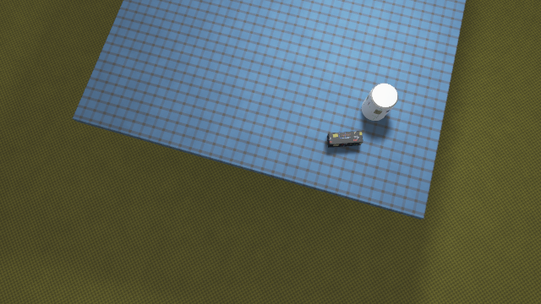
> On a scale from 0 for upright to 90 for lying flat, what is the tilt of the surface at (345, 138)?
About 90 degrees.
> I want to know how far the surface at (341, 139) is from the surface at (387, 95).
About 17 cm.
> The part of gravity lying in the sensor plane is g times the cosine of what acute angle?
About 77 degrees.
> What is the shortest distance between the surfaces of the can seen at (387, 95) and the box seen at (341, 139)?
About 5 cm.
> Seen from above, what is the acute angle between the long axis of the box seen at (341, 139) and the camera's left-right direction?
About 4 degrees.
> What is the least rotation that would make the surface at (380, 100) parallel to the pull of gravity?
About 89 degrees.
